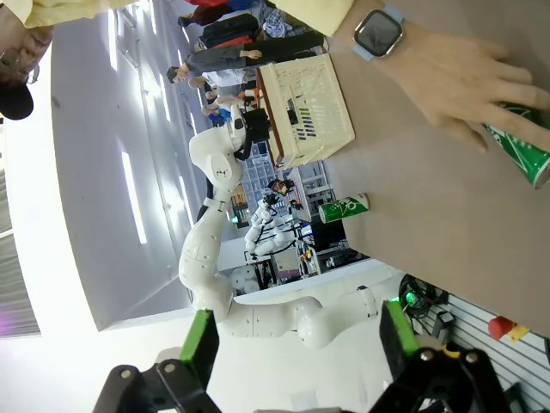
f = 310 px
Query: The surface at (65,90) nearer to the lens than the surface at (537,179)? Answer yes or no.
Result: no
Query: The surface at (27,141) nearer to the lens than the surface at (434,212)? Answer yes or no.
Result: no
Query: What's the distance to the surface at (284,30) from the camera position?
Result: 3.17 m
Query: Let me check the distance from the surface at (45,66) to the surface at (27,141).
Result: 0.70 m
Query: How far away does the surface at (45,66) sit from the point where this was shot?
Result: 2.00 m
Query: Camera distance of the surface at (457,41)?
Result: 0.21 m
